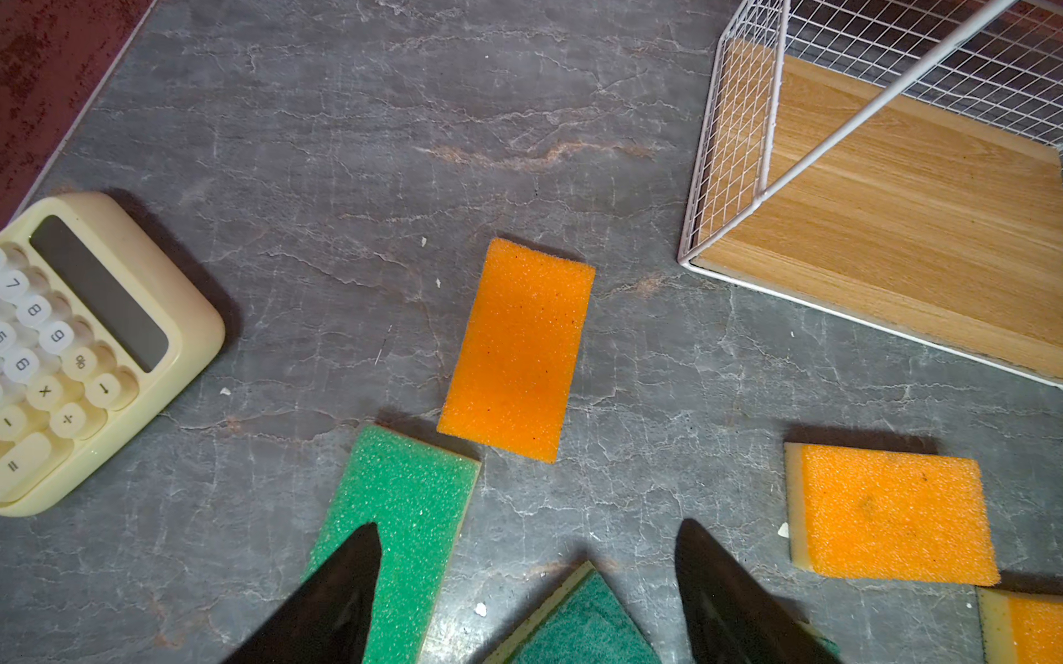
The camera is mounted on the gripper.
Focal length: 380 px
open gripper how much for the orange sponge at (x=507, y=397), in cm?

My estimate is 6.8 cm.

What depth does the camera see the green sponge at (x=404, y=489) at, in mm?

Maybe 201 mm.

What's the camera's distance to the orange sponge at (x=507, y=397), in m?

Depth: 0.218 m.

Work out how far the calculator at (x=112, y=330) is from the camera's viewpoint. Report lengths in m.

Depth: 0.201 m.

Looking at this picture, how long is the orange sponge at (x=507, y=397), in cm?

It's 11.3 cm long.

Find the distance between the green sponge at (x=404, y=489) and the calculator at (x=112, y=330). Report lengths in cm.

About 17.7 cm apart.

